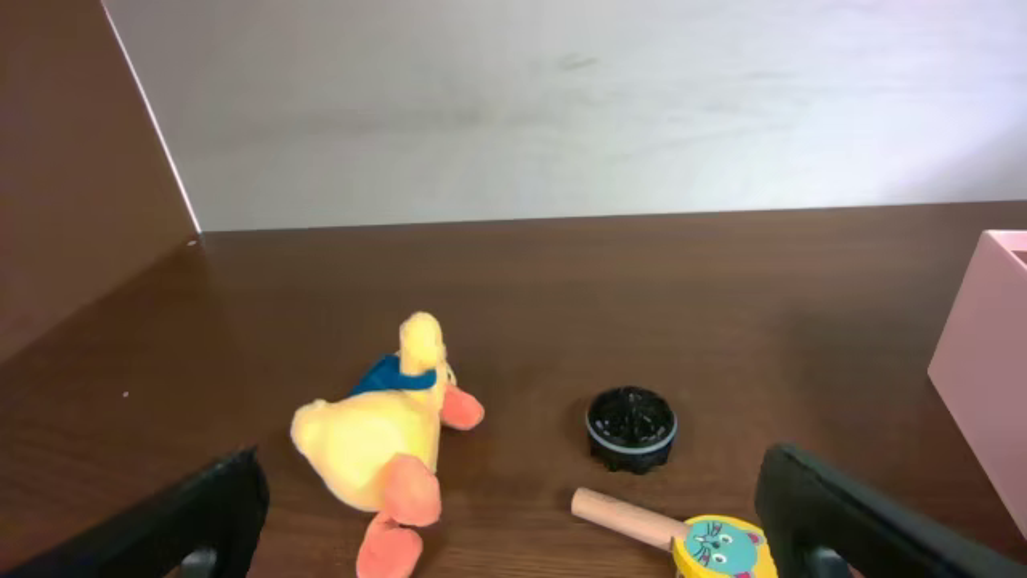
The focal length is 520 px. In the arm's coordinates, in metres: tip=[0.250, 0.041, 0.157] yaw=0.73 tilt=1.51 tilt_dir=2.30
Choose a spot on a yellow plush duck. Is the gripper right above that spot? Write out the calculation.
Yellow plush duck: at (365, 439)
Going straight down, the gripper lands: below the image
Error right in the image ~ -0.087 m
Error up in the image ~ 0.128 m
Image right, in the arm's axes = (cos(yaw), sin(yaw)) = (cos(0.73), sin(0.73)) = (0.745, 0.667)
Image up, in the arm's axes = (-sin(yaw), cos(yaw)) = (-0.667, 0.745)
Move = error right * image right + error up * image up = -0.087 * (0.745, 0.667) + 0.128 * (-0.667, 0.745) = (-0.150, 0.037) m
Target = tip + move = (0.250, 0.041) + (-0.150, 0.037) = (0.100, 0.078) m
Length of the move = sqrt((-0.150)**2 + 0.037**2) = 0.154 m
Lined up (within 0.02 m)? 0.154 >= 0.02, so no
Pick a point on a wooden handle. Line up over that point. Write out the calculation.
Wooden handle: at (647, 527)
Going straight down, the gripper lands: below the image
Error right in the image ~ 0.051 m
Error up in the image ~ 0.097 m
Image right, in the arm's axes = (cos(yaw), sin(yaw)) = (cos(0.73), sin(0.73)) = (0.745, 0.667)
Image up, in the arm's axes = (-sin(yaw), cos(yaw)) = (-0.667, 0.745)
Move = error right * image right + error up * image up = 0.051 * (0.745, 0.667) + 0.097 * (-0.667, 0.745) = (-0.027, 0.106) m
Target = tip + move = (0.250, 0.041) + (-0.027, 0.106) = (0.223, 0.147) m
Length of the move = sqrt((-0.027)**2 + 0.106**2) = 0.109 m
Lined up to begin with (within 0.02 m)? 0.109 >= 0.02, so no
